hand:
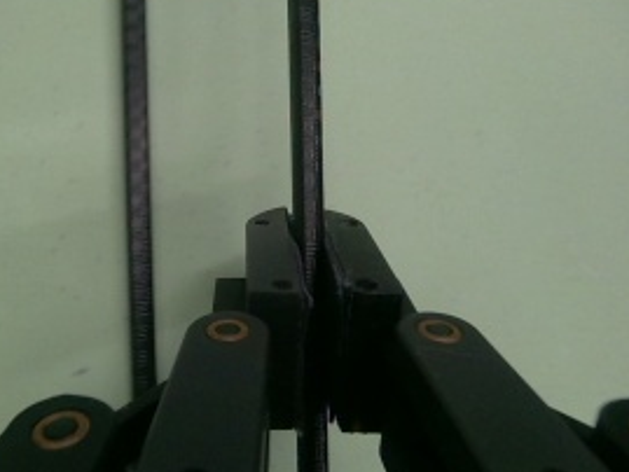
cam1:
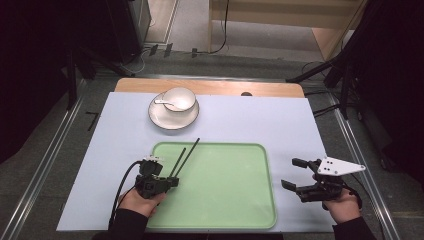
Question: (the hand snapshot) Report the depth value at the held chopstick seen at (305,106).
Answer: Around 9.3 centimeters.

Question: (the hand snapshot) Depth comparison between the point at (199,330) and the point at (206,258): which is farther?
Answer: the point at (206,258)

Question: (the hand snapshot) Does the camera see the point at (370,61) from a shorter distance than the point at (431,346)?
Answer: no

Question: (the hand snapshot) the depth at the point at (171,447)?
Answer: Roughly 5.2 centimeters from the viewpoint.

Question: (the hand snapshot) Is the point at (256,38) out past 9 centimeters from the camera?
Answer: yes

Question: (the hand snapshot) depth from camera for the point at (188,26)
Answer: Maybe 12.0 centimeters.

